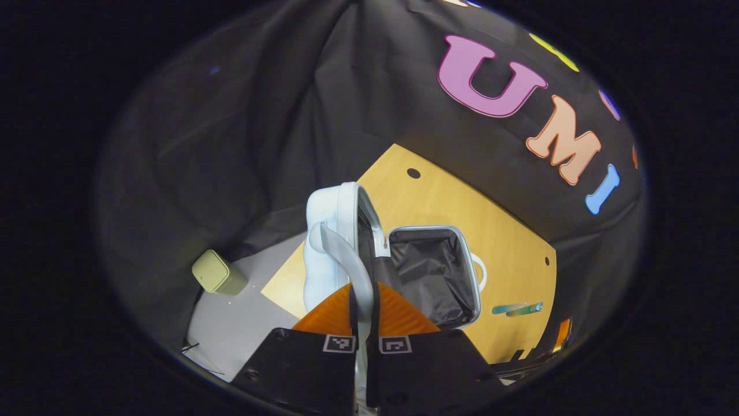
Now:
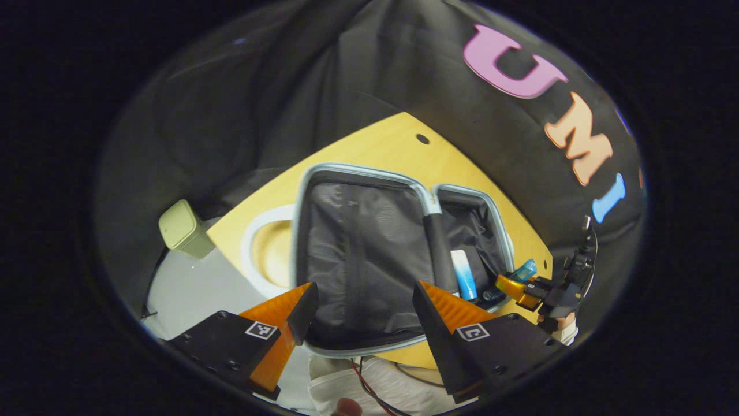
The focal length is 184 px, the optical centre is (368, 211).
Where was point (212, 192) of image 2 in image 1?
[234, 238]
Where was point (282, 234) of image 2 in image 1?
hidden
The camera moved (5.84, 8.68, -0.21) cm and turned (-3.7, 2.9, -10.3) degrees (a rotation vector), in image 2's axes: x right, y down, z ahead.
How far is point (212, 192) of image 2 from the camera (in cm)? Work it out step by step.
Same point in image 1: (234, 238)
Lens distortion: too large to triangulate
Depth by eye: about 64.1 cm
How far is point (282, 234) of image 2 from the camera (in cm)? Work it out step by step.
Same point in image 1: hidden, so can't triangulate
Depth by eye: about 23.1 cm
